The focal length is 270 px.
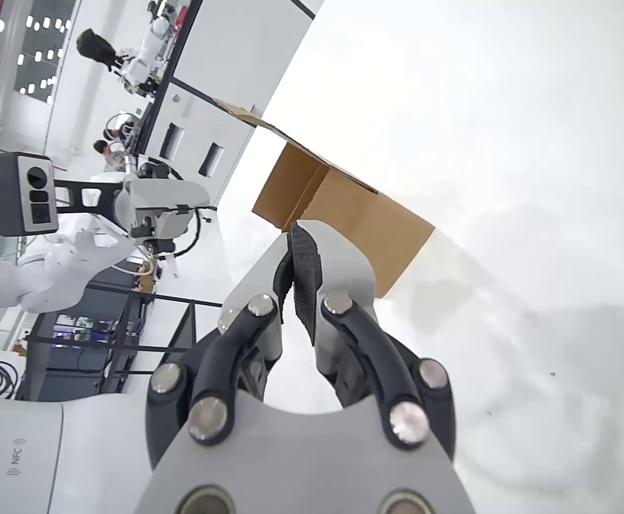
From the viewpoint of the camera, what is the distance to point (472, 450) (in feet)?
0.534

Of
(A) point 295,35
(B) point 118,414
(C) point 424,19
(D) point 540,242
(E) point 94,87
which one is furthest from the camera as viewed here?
(E) point 94,87

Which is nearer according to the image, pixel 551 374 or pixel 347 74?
pixel 551 374

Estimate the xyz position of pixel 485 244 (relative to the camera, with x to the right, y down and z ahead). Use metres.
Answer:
(0.124, -0.009, 0.183)

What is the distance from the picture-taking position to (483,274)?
18.0 centimetres

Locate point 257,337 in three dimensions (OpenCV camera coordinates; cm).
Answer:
(-1.4, 2.1, 7.3)

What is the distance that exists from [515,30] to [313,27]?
0.468 meters

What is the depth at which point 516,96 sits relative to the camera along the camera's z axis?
18.0 centimetres

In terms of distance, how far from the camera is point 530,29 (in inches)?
6.94

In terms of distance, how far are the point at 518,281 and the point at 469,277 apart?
31 mm

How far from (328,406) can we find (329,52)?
1.759 feet

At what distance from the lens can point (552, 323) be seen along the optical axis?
0.471ft

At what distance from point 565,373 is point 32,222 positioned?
14.95 inches

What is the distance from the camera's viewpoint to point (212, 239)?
9.798 ft

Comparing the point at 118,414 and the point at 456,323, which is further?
the point at 118,414

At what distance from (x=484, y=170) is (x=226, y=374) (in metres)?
0.221

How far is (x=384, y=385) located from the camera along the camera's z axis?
6.2 centimetres

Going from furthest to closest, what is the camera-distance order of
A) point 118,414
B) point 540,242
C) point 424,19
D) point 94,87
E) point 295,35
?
1. point 94,87
2. point 295,35
3. point 118,414
4. point 424,19
5. point 540,242

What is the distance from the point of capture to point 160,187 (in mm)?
220

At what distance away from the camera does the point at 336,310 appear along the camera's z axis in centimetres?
7.1

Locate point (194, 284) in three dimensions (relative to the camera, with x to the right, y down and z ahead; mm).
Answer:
(-1307, 292, 3011)

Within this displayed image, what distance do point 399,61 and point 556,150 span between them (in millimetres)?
224

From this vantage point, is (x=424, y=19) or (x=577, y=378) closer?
(x=577, y=378)
